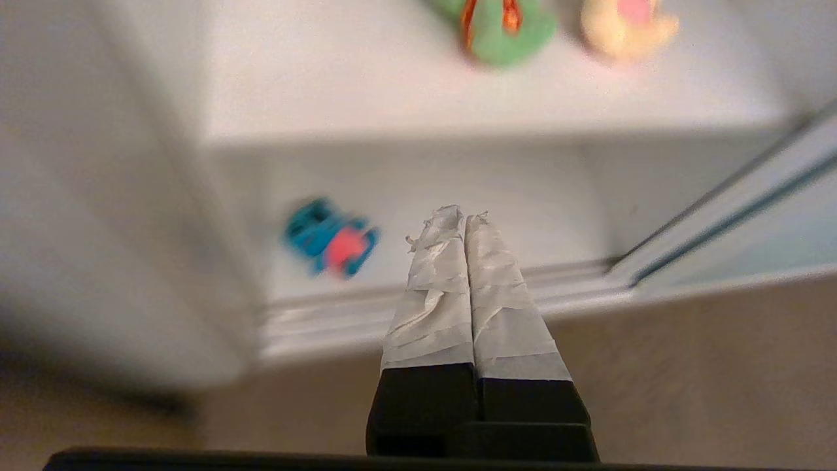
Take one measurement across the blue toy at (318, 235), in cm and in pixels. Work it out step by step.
Real span ≈ 15.8 cm
Endpoints: (288, 220), (367, 259)
Span in the image = √((367 − 288)² + (259 − 220)²) = 88 px
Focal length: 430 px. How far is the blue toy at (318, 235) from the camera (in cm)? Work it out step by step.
Distance = focal length × real span / span in the image = 430 × 15.8 / 88 = 77.2 cm
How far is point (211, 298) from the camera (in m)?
0.512
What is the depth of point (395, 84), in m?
0.445
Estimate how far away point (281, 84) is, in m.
0.418
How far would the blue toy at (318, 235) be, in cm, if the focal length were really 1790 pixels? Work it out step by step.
Distance = focal length × real span / span in the image = 1790 × 15.8 / 88 = 321.4 cm
